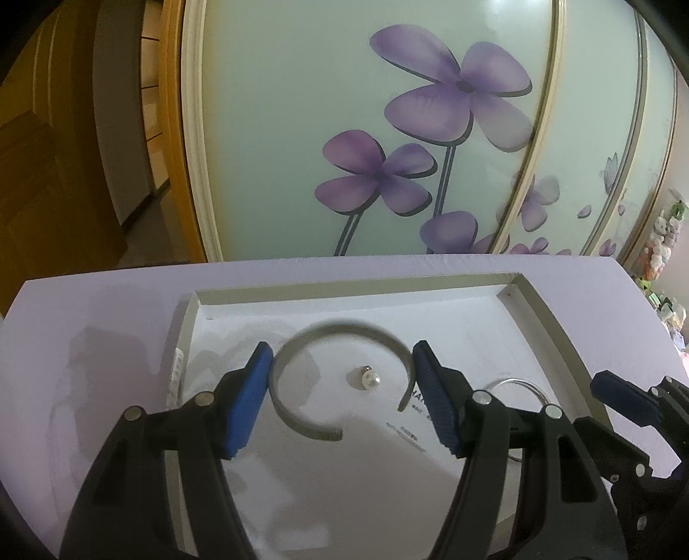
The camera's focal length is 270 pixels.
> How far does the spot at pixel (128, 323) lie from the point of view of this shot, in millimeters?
167 millimeters
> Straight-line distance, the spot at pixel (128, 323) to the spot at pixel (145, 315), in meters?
0.019 meters
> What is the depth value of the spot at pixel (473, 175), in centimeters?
56.8 centimeters
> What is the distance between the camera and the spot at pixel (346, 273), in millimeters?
239 millimeters
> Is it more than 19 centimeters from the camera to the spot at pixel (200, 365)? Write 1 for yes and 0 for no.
0
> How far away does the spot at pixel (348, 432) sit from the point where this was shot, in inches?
5.3 inches
